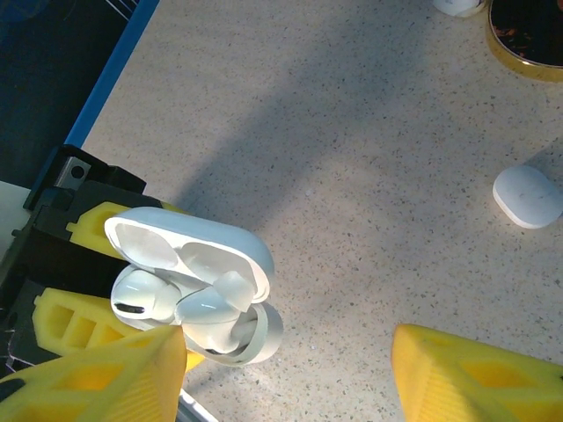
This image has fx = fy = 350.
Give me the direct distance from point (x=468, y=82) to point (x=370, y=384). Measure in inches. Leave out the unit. 13.1
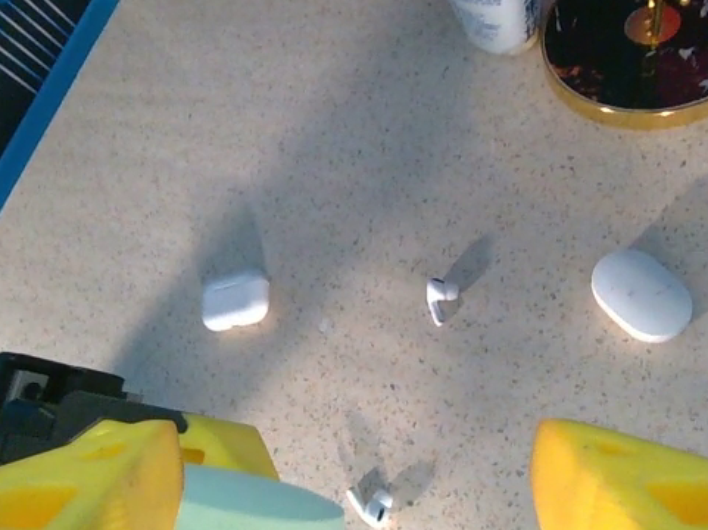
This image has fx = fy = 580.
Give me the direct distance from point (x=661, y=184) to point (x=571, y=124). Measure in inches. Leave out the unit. 3.1
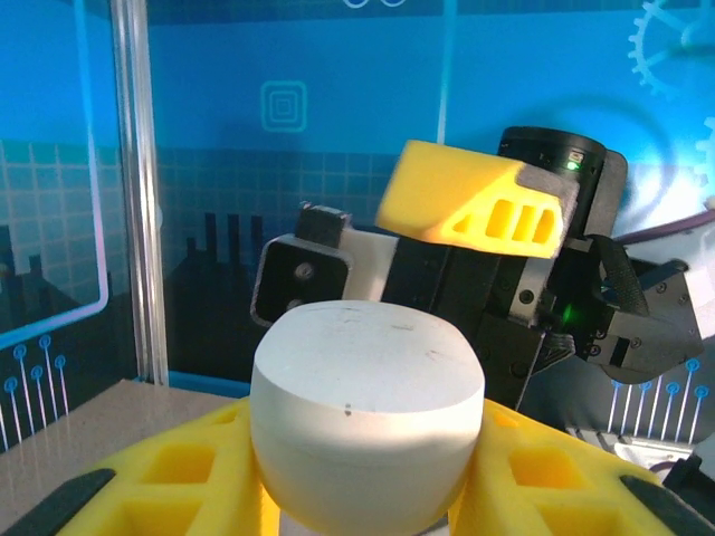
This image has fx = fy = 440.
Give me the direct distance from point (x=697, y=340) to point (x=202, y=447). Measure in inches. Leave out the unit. 10.6
